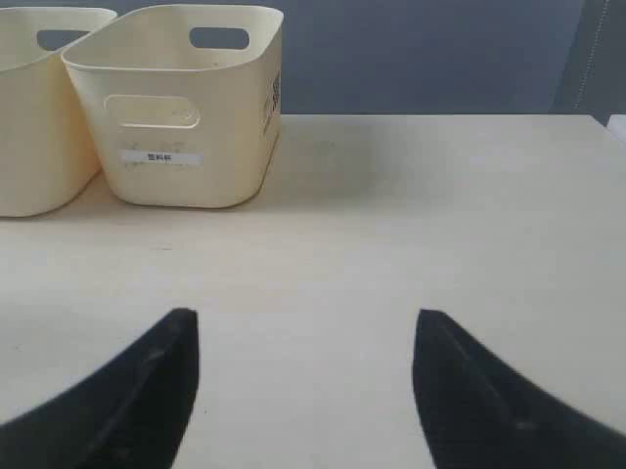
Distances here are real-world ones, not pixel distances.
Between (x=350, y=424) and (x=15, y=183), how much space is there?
35.8 cm

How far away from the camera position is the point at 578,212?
471 mm

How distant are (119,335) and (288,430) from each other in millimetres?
142

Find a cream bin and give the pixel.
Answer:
(187, 108)

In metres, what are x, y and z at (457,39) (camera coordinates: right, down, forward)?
(0.263, -0.315, 0.875)

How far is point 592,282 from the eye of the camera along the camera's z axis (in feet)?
1.276

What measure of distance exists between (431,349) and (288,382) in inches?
8.85

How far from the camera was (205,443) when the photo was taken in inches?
10.98

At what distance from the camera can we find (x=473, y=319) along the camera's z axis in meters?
0.356

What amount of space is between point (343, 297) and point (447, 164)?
251 millimetres

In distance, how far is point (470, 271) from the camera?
1.315ft

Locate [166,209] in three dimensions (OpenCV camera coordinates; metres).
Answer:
(-0.143, -0.004, 0.477)

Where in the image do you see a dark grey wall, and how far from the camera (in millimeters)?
(421, 54), 889 millimeters

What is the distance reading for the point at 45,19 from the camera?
58.0 centimetres

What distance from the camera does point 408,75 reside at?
0.911 m

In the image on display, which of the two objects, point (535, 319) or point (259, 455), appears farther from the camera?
point (535, 319)

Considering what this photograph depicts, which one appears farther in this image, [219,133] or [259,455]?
[219,133]

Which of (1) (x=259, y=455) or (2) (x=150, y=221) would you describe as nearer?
(1) (x=259, y=455)

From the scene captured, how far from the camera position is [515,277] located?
0.395 m
